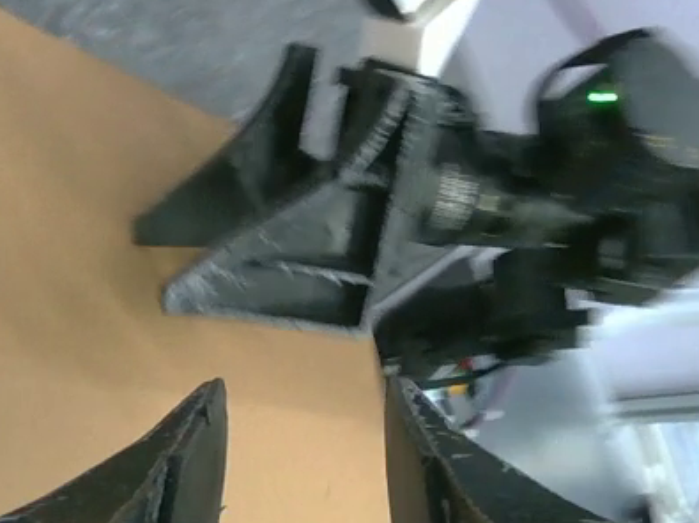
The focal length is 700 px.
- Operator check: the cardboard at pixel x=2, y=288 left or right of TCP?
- left
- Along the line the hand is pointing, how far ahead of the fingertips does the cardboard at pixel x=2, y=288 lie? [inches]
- roughly 3.9 in
